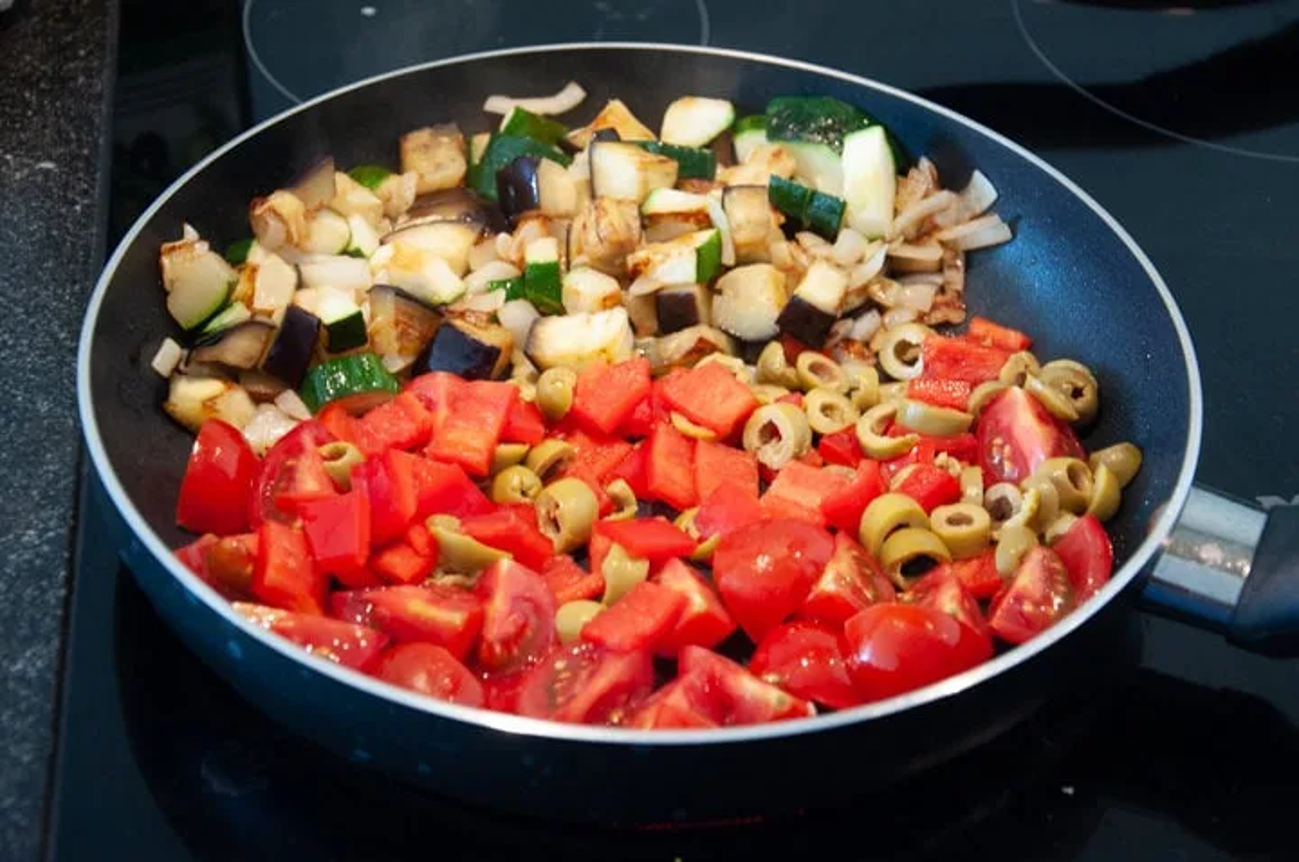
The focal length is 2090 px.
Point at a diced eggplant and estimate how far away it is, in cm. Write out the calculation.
Pixel: (580, 339)
Edges: (525, 347), (630, 332)
Size in the image = √((630 - 525)² + (347 - 332)²) = 106 px
Actual size ≈ 3.0 cm
Depth = focal length · actual size / size in the image = 2090 · 3.0 / 106 = 59.2 cm
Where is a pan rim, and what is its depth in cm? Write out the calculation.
Pixel: (646, 736)
Edges: (87, 439), (1197, 457)
Size in the image = √((1197 - 87)² + (457 - 439)²) = 1110 px
Actual size ≈ 24.2 cm
Depth = focal length · actual size / size in the image = 2090 · 24.2 / 1110 = 45.6 cm
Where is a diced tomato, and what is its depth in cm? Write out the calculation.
Pixel: (908, 648)
Edges: (845, 653), (991, 642)
Size in the image = √((991 - 845)² + (653 - 642)²) = 146 px
Actual size ≈ 3.4 cm
Depth = focal length · actual size / size in the image = 2090 · 3.4 / 146 = 48.7 cm
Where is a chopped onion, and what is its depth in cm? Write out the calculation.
Pixel: (538, 101)
Edges: (484, 107), (585, 96)
Size in the image = √((585 - 484)² + (107 - 96)²) = 102 px
Actual size ≈ 3.2 cm
Depth = focal length · actual size / size in the image = 2090 · 3.2 / 102 = 65.6 cm
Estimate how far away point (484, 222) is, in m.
0.622
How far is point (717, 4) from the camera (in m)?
0.715
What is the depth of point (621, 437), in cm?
57.6
